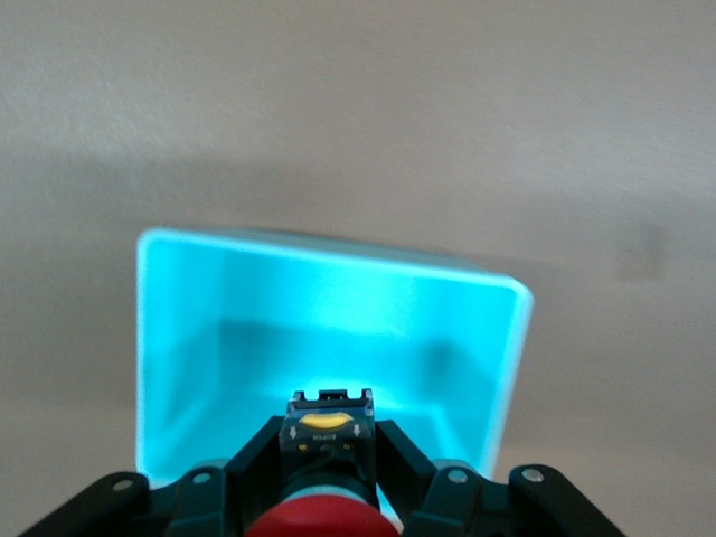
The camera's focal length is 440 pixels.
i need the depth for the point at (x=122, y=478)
Around 0.105m
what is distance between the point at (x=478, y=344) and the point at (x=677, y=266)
Around 0.123m
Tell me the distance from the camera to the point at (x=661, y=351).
Around 0.237m
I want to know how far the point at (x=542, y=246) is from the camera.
Around 0.225m
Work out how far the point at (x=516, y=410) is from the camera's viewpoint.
Around 0.248m
